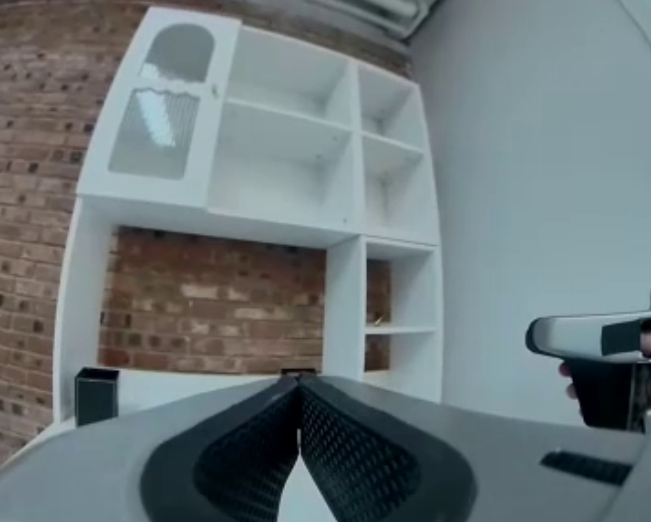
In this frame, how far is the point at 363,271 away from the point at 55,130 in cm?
114.9

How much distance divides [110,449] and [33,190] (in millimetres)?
1091

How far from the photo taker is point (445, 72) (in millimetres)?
1195

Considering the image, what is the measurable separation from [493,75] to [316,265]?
1.117m

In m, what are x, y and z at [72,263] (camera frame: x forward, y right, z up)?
(0.439, -0.528, -0.016)

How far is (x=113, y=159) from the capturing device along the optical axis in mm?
478

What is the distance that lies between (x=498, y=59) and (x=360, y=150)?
34.06 inches

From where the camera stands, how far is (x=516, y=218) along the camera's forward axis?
0.937 meters

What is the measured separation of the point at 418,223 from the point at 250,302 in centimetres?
61.3

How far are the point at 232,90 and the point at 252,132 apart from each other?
26.3 cm

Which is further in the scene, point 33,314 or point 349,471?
point 33,314

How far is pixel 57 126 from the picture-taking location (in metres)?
0.637

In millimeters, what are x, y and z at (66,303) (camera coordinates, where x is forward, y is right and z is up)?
(426, -530, -102)

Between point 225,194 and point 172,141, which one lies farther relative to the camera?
point 225,194

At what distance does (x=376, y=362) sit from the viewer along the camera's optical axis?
100.6 centimetres

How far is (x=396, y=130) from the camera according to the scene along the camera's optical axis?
1.033 meters

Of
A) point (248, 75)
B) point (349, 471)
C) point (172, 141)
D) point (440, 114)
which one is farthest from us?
point (440, 114)

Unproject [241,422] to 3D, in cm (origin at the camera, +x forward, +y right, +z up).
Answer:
(7.3, -2.3, -4.8)

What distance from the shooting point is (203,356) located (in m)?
0.793

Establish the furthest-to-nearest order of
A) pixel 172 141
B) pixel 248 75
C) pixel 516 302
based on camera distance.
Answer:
pixel 516 302, pixel 248 75, pixel 172 141

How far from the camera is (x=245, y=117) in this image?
0.688m

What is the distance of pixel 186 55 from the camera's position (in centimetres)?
57.0

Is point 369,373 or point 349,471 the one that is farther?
point 369,373
